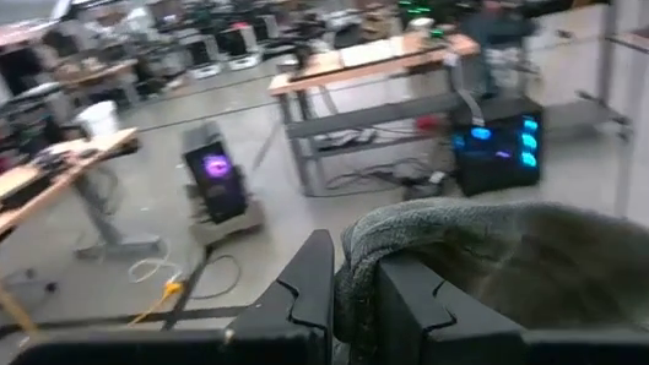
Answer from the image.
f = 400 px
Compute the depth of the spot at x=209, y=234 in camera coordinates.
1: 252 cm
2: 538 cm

1

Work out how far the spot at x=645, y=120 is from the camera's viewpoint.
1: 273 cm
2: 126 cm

1

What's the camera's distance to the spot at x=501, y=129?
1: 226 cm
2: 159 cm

1

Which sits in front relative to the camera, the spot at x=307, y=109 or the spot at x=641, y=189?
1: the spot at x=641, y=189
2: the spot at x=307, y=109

1

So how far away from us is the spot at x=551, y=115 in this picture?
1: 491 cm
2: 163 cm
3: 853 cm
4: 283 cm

4

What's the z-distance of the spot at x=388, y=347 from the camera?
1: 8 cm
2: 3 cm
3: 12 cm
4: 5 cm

1

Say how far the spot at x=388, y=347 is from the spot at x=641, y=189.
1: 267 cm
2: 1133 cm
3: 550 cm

1

